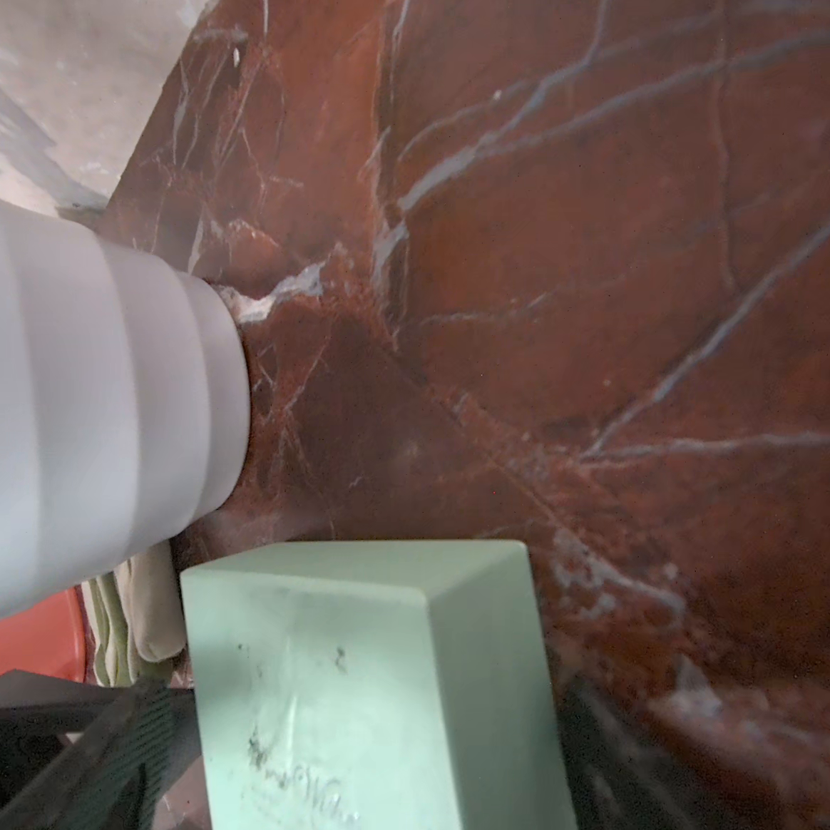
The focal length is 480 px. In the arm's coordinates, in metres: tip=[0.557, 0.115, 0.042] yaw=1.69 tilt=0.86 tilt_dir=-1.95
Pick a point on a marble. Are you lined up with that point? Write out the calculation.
Marble: at (629, 262)
Spot straight below the gripper: (363, 697)
Gap right in the picture ≈ 0.036 m
Gap up in the picture ≈ 0.078 m
Picture right, in the arm's axes = (cos(yaw), sin(yaw)) = (cos(1.69), sin(1.69)) = (-0.119, 0.993)
Picture up, in the arm's axes = (-sin(yaw), cos(yaw)) = (-0.993, -0.119)
Move = gap right × picture right + gap up × picture up = 0.036 × (-0.119, 0.993) + 0.078 × (-0.993, -0.119) = (-0.082, 0.026) m
New position = tip + move = (0.557, 0.115) + (-0.082, 0.026) = (0.475, 0.141) m
Length of the move = √((-0.082)² + 0.026²) = 0.086 m
Lined up (within 0.02 m)? 0.086 ≥ 0.02, so no
